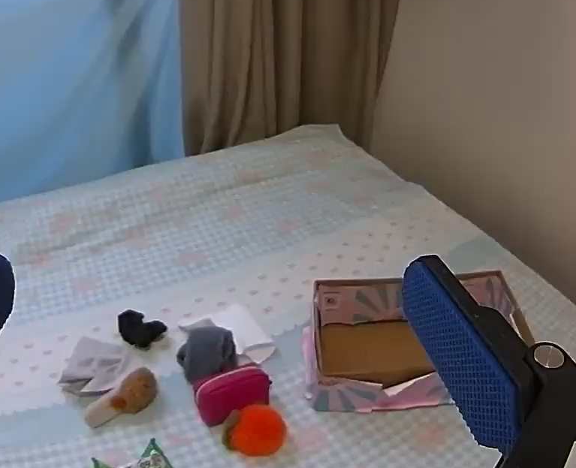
Operator: Distance of point 59,74 relative to point 428,49? Answer in centimetres.
Robot: Around 94.8 centimetres.
Operator: Distance between point 387,406 and point 198,266 please
Answer in centimetres.
Robot: Looks like 43.5 centimetres.
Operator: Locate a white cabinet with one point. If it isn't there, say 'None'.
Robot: None
Operator: Point to the bed, then give the depth in centimetres. If it isn't there, say 'None'.
Robot: 285,206, 101.2 centimetres
